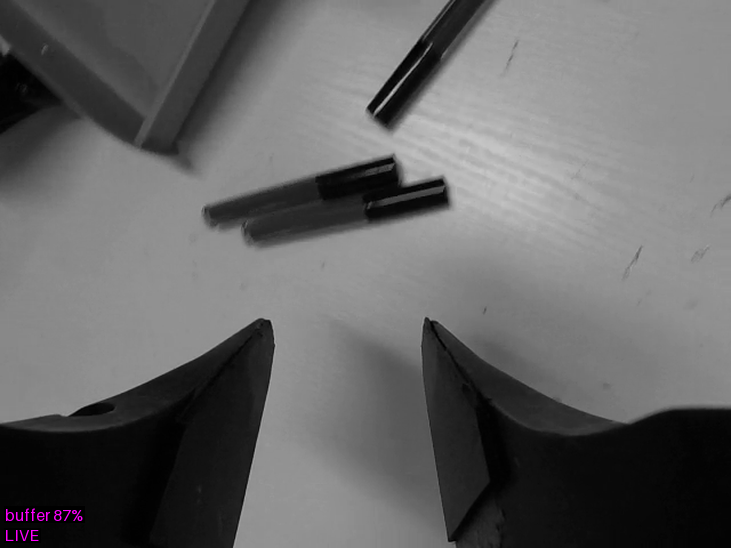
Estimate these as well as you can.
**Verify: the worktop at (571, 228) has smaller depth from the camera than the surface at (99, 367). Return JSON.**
{"result": true}

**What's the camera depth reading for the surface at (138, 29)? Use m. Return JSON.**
{"result_m": 0.238}

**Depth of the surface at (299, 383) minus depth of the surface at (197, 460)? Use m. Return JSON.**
{"result_m": 0.153}

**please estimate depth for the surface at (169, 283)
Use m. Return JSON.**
{"result_m": 0.253}

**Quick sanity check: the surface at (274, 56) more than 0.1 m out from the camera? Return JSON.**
{"result": true}

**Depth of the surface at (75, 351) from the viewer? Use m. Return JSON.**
{"result_m": 0.276}

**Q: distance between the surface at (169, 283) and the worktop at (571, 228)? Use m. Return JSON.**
{"result_m": 0.211}

